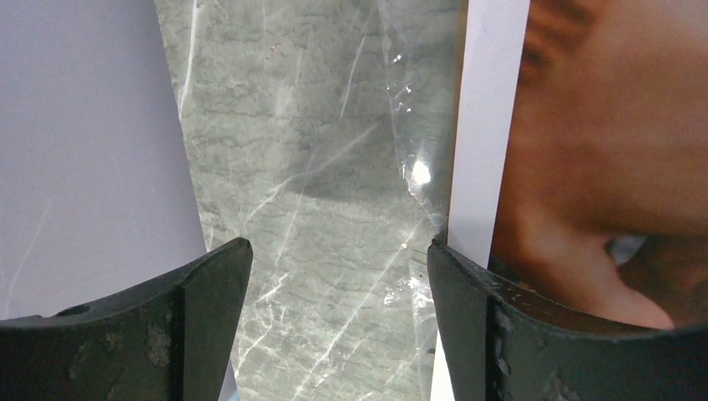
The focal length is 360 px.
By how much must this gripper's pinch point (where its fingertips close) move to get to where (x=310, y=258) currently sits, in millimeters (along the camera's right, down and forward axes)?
(-16, 11, 38)

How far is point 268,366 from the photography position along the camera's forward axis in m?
0.26

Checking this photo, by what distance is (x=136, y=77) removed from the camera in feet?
0.57

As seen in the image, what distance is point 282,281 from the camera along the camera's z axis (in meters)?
0.21

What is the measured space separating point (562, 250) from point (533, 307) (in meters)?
0.06

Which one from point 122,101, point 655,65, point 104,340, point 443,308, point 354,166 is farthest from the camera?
point 122,101

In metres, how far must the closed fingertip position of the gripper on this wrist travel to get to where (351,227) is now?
0.02

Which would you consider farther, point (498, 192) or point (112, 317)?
point (498, 192)

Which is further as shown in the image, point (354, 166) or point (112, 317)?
point (354, 166)

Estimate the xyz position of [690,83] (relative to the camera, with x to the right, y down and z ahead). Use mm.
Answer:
(86, -31, 91)

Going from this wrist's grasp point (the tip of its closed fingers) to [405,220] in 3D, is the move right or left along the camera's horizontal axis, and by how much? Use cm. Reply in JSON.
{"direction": "right", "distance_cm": 2.8}

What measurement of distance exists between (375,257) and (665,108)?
11.5 centimetres

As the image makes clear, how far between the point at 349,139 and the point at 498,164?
0.06 metres

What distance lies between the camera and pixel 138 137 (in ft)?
0.60

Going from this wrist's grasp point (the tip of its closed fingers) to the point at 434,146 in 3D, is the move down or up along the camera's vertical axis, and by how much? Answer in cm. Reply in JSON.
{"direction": "up", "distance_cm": 3.8}

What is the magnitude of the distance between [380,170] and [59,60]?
0.452 feet

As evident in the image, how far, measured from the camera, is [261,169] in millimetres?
174

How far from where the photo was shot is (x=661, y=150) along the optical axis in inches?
3.93

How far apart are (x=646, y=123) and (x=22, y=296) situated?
0.24 metres

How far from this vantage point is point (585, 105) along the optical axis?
0.338 ft

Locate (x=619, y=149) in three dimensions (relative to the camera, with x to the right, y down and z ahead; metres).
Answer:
(0.078, -0.015, 0.104)

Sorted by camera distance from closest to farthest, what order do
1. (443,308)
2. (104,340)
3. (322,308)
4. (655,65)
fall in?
1. (104,340)
2. (655,65)
3. (443,308)
4. (322,308)

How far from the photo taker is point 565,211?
11.8cm

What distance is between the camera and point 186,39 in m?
0.16

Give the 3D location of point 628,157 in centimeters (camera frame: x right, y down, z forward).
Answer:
(8.0, -1.3, 10.4)

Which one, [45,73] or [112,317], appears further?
[45,73]

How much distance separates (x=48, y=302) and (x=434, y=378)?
18.8 centimetres
